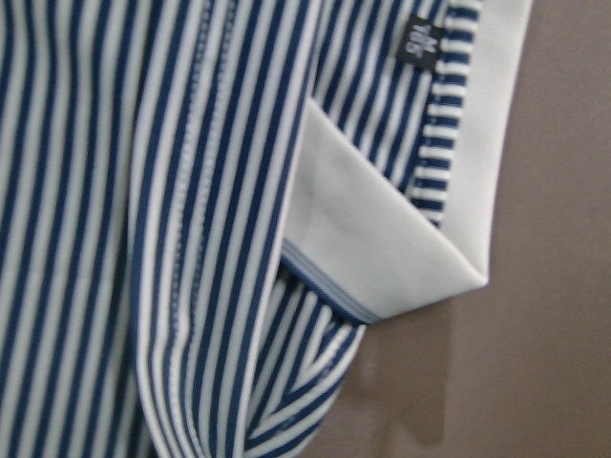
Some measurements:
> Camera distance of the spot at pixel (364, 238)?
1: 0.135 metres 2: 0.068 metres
1
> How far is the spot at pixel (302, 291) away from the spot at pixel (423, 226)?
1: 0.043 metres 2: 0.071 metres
1
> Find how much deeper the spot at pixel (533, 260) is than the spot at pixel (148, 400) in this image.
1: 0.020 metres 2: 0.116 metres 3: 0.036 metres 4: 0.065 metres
3
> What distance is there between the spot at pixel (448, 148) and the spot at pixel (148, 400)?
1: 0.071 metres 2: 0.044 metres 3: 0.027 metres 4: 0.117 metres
4
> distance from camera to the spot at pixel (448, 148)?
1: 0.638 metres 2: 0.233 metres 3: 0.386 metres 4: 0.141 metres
4
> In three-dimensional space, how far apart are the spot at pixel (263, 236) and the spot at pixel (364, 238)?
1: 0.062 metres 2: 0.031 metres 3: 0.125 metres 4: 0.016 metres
2
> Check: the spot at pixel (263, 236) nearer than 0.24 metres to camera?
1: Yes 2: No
1
